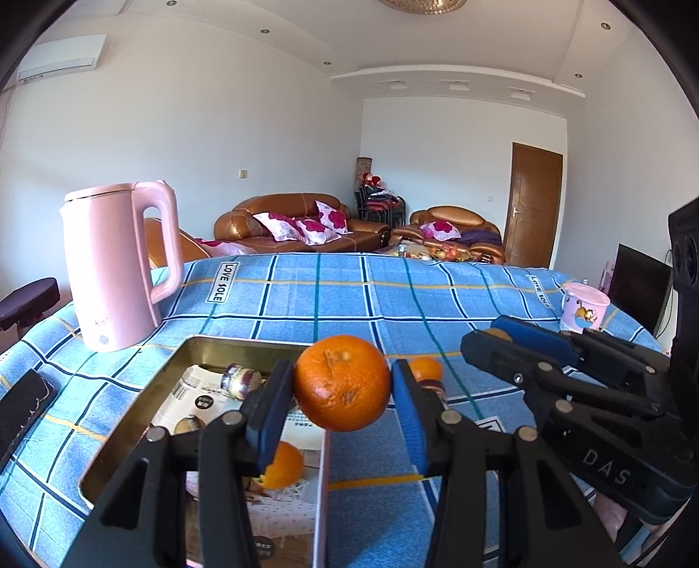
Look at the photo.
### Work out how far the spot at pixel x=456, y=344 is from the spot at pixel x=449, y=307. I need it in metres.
Approximately 0.09 metres

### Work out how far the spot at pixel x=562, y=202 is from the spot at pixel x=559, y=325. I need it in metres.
Approximately 4.20 metres

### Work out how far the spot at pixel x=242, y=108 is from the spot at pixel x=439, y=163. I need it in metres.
Approximately 3.02 metres

